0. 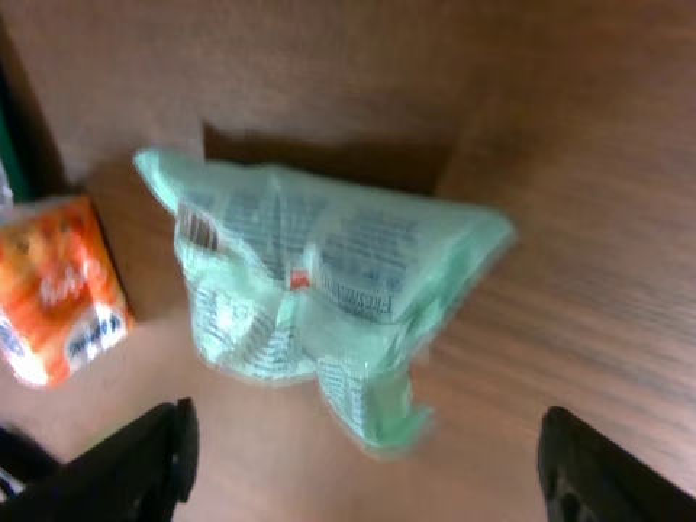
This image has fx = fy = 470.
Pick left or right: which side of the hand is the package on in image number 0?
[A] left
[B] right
[A]
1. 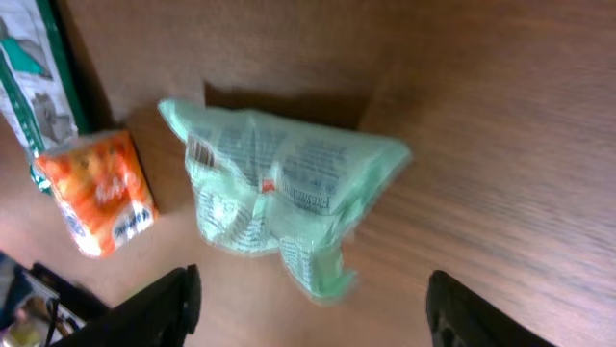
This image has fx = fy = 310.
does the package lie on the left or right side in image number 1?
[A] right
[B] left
[B]
